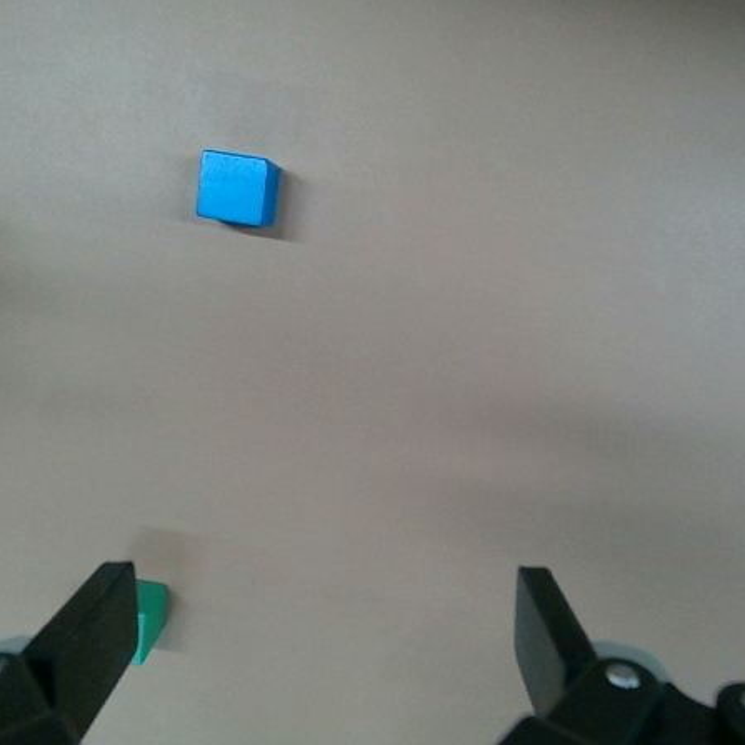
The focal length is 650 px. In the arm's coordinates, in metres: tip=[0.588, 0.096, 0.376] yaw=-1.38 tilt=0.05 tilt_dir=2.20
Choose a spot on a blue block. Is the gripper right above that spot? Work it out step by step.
Blue block: at (240, 185)
Spot straight below the gripper: (377, 358)
Offset right in the picture: about -0.098 m
Offset up in the picture: about 0.136 m
Picture right, in the arm's axes = (cos(yaw), sin(yaw)) = (cos(-1.38), sin(-1.38)) = (0.190, -0.982)
Picture up, in the arm's axes = (-sin(yaw), cos(yaw)) = (0.982, 0.190)
Move = offset right * picture right + offset up * picture up = -0.098 * (0.190, -0.982) + 0.136 * (0.982, 0.190) = (0.115, 0.122) m
New position = tip + move = (0.588, 0.096) + (0.115, 0.122) = (0.703, 0.218) m
Length of the move = sqrt(0.115^2 + 0.122^2) = 0.168 m
Lined up (within 0.02 m)? 0.168 >= 0.02, so no
